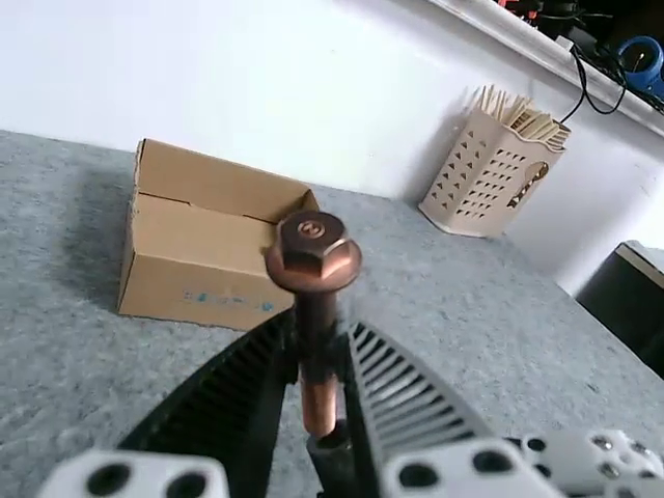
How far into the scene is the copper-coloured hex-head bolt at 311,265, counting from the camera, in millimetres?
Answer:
Its depth is about 101 mm.
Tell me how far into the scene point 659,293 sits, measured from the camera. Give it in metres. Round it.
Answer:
Maybe 0.91 m.
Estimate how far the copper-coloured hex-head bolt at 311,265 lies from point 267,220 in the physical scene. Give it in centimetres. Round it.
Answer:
Roughly 36 cm in a straight line.
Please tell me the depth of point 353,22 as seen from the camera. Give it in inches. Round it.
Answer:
18 in or so.
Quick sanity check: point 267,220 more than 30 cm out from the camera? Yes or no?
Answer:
Yes.
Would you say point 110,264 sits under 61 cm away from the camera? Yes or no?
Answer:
Yes.
